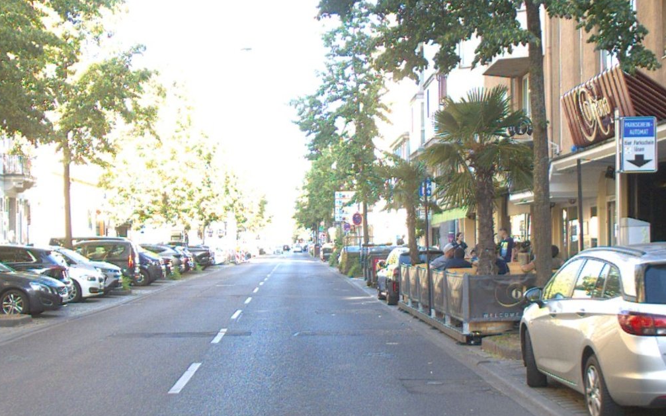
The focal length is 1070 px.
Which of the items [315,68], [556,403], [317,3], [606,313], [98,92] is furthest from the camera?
[315,68]

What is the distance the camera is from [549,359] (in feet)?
36.0

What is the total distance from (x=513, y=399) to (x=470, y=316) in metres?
6.11

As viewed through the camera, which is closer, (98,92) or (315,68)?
(98,92)

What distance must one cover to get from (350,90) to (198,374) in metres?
39.0

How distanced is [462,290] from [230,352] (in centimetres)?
409

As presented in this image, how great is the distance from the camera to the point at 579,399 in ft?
33.7

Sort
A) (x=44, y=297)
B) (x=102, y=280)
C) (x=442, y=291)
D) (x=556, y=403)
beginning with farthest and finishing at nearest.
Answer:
1. (x=102, y=280)
2. (x=44, y=297)
3. (x=442, y=291)
4. (x=556, y=403)

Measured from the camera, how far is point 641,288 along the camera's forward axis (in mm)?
8589

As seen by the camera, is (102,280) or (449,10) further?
(102,280)

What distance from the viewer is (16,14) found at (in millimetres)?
21205

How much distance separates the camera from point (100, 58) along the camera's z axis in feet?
111

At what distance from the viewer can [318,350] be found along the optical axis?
15435mm

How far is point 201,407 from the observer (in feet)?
32.1

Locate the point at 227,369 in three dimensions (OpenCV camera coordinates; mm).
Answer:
(-1287, 1881, 12967)

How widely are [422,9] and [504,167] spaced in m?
2.96

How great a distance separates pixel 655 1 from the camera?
864 inches

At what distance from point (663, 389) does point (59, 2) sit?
759 inches

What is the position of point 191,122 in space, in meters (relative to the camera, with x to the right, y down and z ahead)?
(-8.37, -4.85, 63.24)

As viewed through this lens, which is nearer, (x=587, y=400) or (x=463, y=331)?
(x=587, y=400)

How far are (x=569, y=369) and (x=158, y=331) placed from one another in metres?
10.4

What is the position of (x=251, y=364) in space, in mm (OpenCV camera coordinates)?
(-1062, 1934, 13820)

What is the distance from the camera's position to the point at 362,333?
60.2ft
